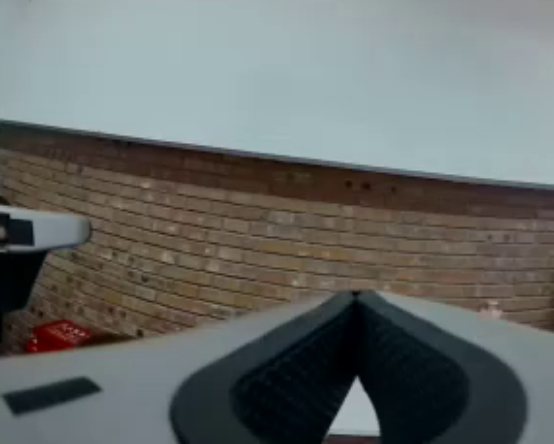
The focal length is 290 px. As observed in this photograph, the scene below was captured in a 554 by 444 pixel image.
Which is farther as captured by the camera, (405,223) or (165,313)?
(165,313)

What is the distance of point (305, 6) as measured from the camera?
116.9 centimetres

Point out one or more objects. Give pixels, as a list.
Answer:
- white table (349, 415)

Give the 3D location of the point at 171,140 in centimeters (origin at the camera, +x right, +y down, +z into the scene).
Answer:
(-45.1, -32.2, 120.6)

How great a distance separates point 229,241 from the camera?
1260 millimetres

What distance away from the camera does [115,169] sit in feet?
4.619

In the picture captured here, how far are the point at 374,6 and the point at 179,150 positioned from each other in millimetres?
1174

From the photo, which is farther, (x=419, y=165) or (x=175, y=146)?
(x=175, y=146)

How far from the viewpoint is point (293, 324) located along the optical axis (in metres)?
0.096

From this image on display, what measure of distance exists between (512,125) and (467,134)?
0.239 m

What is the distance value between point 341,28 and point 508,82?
842 millimetres

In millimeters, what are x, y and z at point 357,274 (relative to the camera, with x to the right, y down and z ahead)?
(310, 215, 1148)

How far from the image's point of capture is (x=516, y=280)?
1005 millimetres

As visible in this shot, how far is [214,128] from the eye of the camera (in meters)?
1.176

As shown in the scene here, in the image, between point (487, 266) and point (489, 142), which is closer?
point (489, 142)

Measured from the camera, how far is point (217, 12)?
1255mm

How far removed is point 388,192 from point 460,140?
0.373 meters

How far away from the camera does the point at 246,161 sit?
1.283 meters
